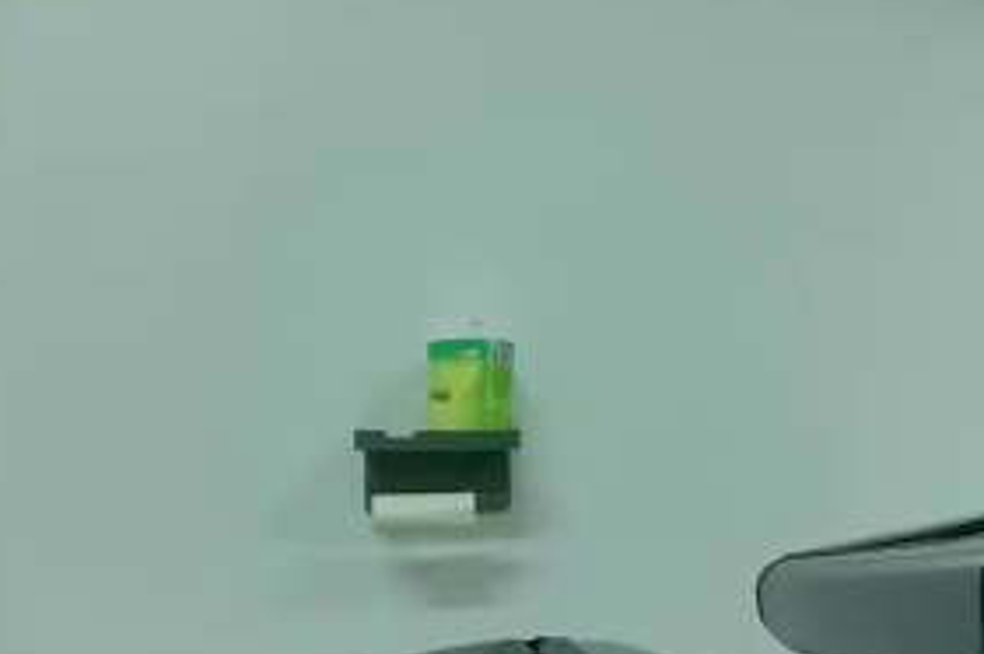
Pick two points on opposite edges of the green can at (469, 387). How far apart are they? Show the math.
True size ≈ 9.2 cm
Edge pixels: (469, 337), (469, 428)
Size in the image = 428 - 337 = 91 px
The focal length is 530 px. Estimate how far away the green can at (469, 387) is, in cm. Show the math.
Depth = focal length * true size / size in the image = 530 * 9.2 / 91 = 53.6 cm
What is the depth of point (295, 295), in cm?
58.7
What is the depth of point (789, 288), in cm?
71.0
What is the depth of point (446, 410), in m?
0.533
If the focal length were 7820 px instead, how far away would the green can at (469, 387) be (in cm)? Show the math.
Depth = focal length * true size / size in the image = 7820 * 9.2 / 91 = 790.6 cm
